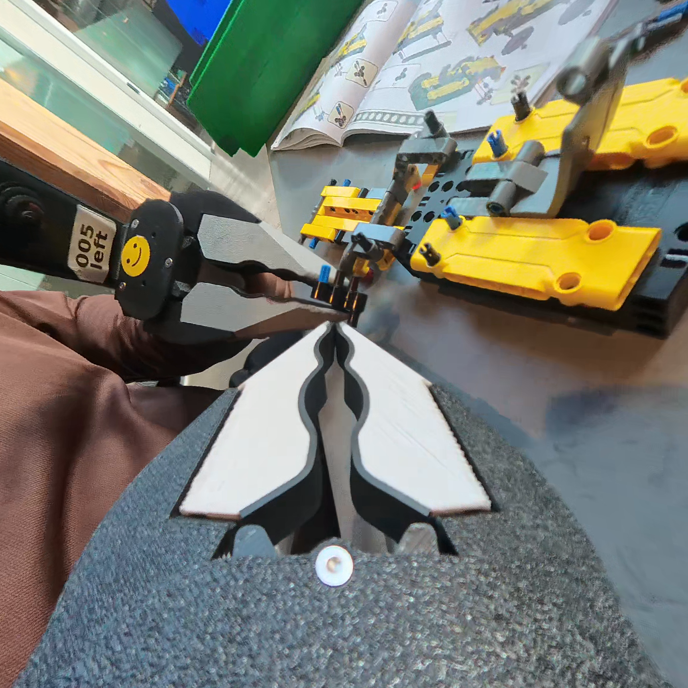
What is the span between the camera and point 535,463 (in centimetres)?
11.0

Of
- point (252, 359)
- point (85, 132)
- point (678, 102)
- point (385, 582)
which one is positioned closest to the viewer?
point (385, 582)

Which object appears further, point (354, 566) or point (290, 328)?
point (290, 328)

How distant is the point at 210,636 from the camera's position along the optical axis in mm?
42

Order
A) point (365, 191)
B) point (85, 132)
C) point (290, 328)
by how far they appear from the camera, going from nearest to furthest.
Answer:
point (290, 328) < point (365, 191) < point (85, 132)

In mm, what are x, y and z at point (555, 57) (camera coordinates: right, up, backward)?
(106, 144, -173)

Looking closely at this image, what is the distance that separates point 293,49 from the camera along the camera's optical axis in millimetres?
420

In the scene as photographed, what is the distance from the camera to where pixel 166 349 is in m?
0.320

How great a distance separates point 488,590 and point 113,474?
23.8 cm

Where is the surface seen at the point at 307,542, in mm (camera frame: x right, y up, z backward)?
(-21, -112, -176)

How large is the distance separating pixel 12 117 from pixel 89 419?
2.587 feet

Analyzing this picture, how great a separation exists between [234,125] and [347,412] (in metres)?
0.455

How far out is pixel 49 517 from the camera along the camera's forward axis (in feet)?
0.558

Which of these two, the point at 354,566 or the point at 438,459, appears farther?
the point at 438,459

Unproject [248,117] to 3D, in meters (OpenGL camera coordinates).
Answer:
(-0.130, 0.305, -0.450)

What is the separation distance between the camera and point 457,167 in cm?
15.5

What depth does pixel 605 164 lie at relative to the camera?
106mm

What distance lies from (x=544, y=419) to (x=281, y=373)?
0.304ft

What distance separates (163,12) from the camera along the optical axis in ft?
16.295

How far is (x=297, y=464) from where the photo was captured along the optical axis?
0.071 metres

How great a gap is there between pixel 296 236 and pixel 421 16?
0.186 meters

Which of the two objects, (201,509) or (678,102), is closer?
(201,509)

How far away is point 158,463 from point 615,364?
0.447 feet
